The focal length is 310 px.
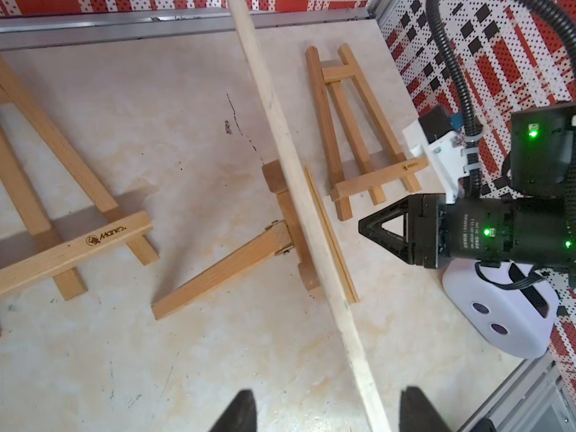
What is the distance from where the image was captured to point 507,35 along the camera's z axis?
474 mm

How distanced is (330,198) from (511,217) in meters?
0.286

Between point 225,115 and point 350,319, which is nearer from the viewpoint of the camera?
point 350,319

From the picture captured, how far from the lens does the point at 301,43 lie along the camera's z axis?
0.567 meters

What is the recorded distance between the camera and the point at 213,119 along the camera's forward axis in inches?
18.95

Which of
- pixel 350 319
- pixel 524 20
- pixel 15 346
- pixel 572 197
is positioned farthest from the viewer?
pixel 524 20

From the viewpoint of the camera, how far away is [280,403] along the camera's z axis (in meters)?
0.405

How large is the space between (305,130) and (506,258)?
0.357 m

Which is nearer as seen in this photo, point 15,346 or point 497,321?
point 15,346

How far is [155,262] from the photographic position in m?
0.410

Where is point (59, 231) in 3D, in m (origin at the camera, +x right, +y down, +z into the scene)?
(-0.255, 0.018, 0.391)

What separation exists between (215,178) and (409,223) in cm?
27.8

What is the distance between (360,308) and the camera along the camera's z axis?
1.544ft

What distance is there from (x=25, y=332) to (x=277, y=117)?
14.83 inches

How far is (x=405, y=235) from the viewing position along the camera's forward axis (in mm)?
322

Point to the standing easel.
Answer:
(288, 223)

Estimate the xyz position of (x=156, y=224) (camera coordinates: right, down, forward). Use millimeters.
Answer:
(-162, 11, 422)

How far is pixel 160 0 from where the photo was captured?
51.7 centimetres
